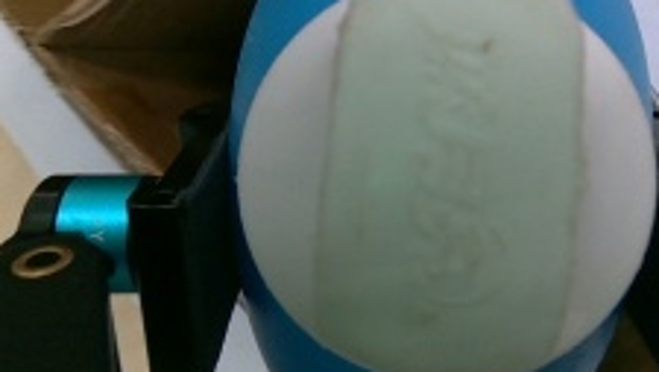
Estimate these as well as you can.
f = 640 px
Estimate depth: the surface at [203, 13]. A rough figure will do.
8 inches.

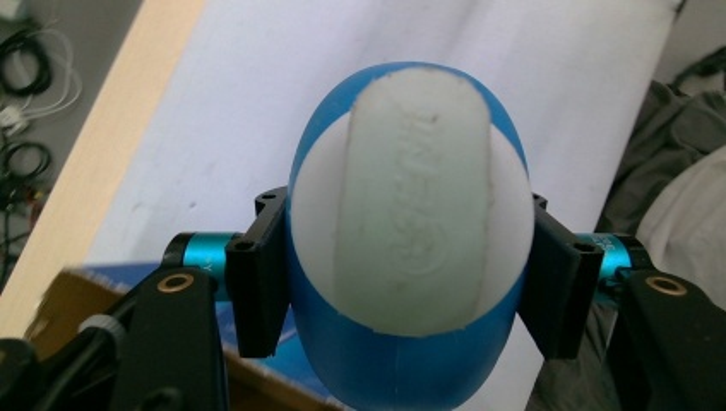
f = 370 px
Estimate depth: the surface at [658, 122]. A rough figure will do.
17 inches.

